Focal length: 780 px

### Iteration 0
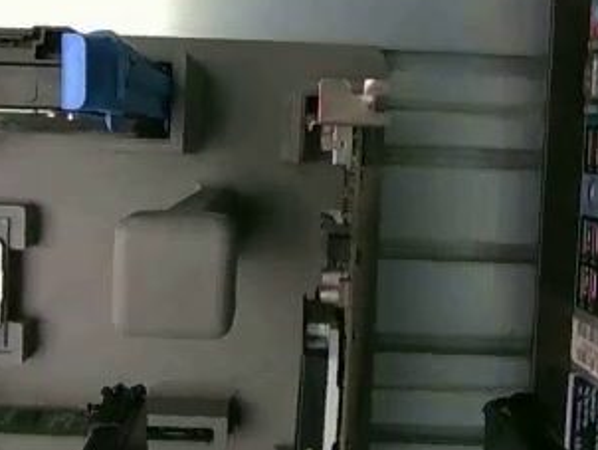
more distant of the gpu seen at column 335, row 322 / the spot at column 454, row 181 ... the spot at column 454, row 181
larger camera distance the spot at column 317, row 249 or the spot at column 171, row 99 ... the spot at column 317, row 249
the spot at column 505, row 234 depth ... 33.5cm
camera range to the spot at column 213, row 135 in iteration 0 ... 32.2cm

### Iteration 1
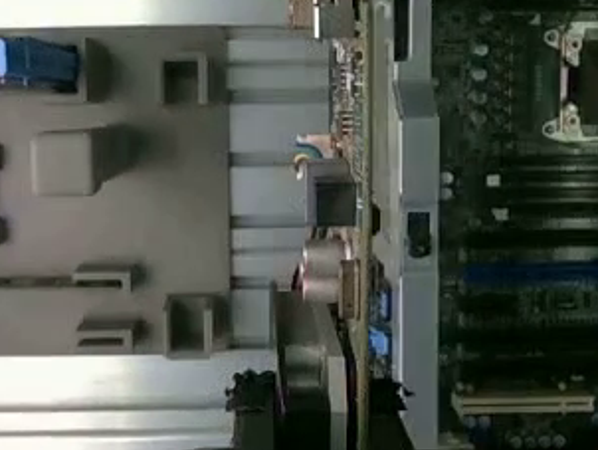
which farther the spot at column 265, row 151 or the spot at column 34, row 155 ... the spot at column 265, row 151
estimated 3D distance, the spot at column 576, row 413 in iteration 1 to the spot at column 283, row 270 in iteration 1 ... 20.6cm
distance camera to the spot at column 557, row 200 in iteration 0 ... 31.7cm

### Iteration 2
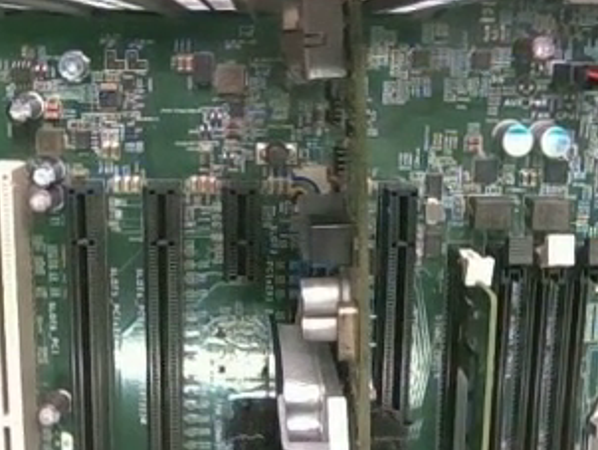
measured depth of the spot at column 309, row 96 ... 20.2cm
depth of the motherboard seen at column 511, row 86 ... 20.4cm

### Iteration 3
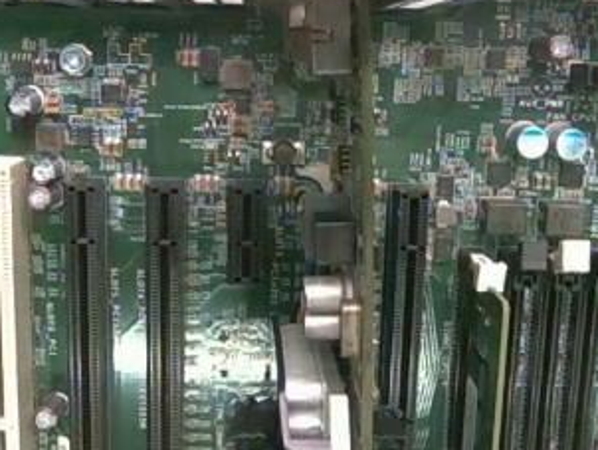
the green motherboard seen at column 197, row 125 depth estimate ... 19.6cm
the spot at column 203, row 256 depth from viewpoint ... 20.3cm

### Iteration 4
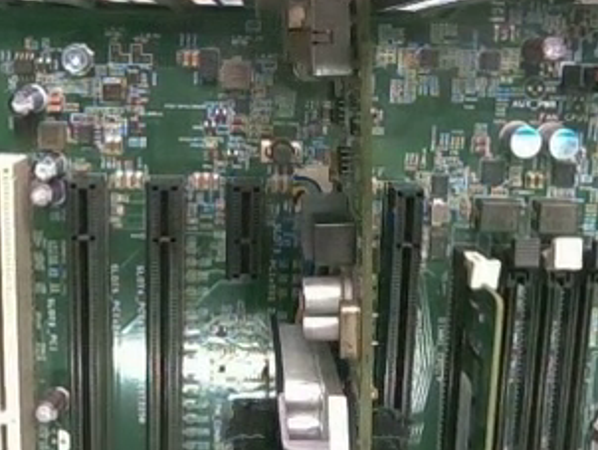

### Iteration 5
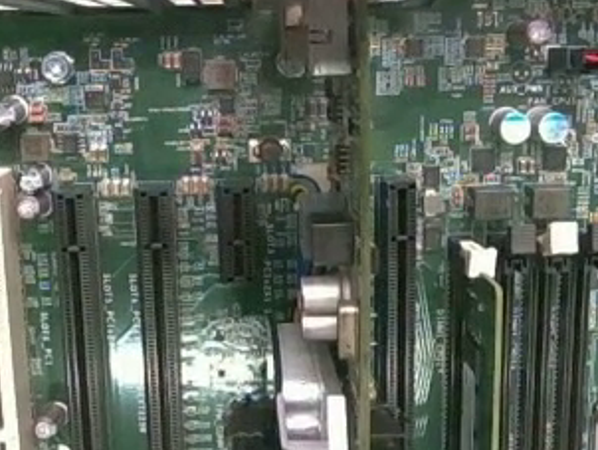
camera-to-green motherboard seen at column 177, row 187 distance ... 20.0cm
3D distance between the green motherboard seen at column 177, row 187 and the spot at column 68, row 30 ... 4.8cm
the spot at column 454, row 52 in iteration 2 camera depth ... 20.2cm
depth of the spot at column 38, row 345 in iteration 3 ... 20.6cm
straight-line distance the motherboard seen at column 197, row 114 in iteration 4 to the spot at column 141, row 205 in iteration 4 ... 2.8cm
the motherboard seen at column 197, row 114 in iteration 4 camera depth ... 19.9cm
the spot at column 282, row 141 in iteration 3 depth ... 19.7cm
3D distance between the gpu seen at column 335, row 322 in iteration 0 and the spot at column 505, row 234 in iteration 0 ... 11.2cm
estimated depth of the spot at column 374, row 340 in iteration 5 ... 20.9cm
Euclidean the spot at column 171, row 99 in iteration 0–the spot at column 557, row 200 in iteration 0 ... 15.9cm
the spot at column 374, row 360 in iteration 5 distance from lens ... 21.0cm
